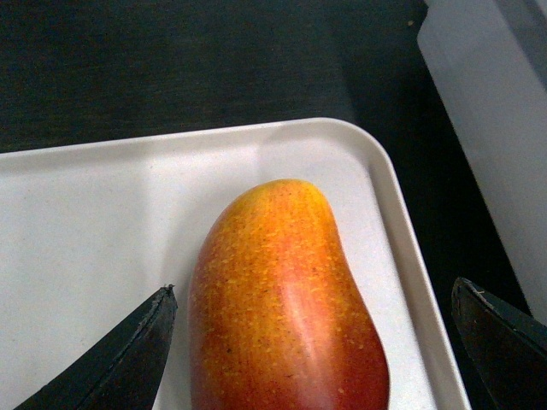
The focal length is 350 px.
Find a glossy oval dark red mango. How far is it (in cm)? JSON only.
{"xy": [286, 316], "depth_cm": 9.9}
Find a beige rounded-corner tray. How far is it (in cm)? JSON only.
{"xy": [85, 247], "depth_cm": 16.5}
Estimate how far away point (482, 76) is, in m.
0.147
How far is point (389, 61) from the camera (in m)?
0.214
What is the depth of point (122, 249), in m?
0.165
